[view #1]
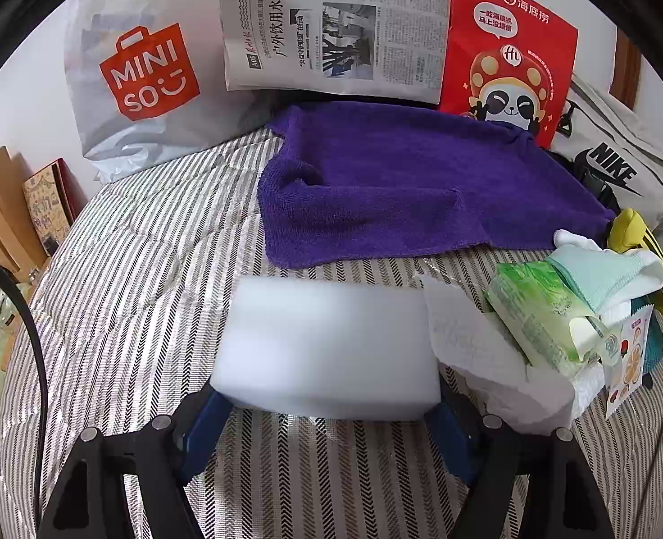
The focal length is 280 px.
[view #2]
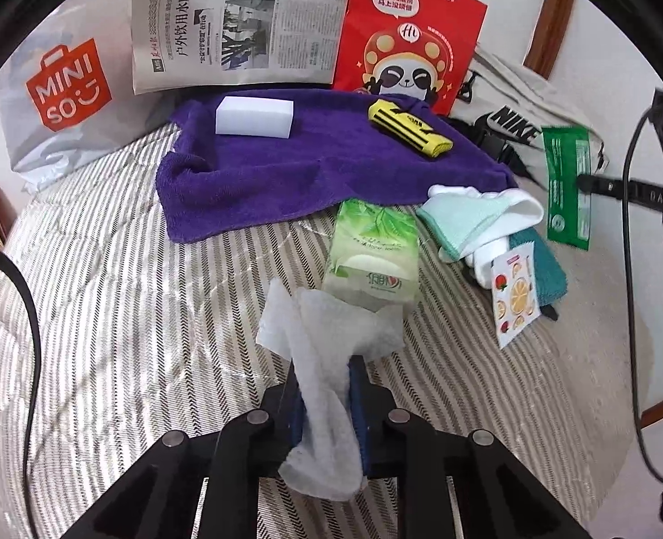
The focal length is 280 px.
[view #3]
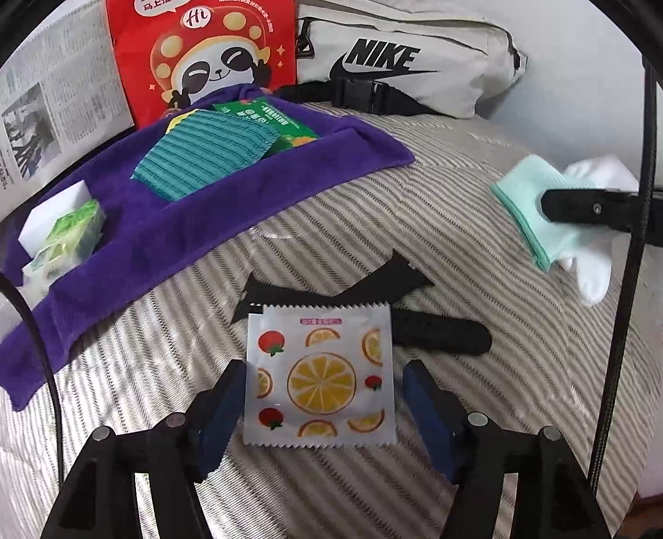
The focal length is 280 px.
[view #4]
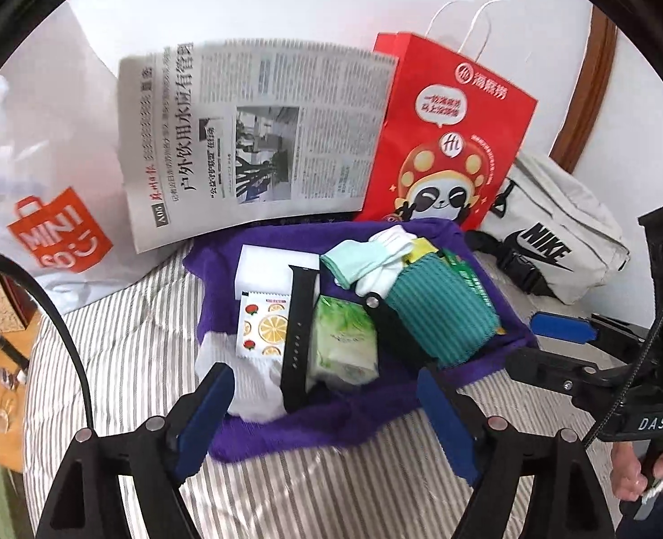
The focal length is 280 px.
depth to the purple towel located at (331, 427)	180 millimetres.
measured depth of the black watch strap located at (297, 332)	228 millimetres.
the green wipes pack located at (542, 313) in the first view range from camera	110 millimetres.
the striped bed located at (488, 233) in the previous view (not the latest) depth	181 millimetres.
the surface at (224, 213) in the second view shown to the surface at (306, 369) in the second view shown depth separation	80 millimetres.
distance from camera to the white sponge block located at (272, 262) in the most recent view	269 millimetres.
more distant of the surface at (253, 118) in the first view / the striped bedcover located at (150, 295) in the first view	The surface at (253, 118) in the first view.
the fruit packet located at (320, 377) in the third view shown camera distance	112 millimetres.
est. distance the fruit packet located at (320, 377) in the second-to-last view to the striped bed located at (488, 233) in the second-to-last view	158 millimetres.
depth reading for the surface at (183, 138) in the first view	253 millimetres.
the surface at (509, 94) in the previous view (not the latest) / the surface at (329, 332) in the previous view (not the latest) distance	590 millimetres.
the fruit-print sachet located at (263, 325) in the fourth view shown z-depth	237 millimetres.
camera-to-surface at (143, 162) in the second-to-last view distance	185 millimetres.
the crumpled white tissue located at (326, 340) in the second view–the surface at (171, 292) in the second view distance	102 millimetres.
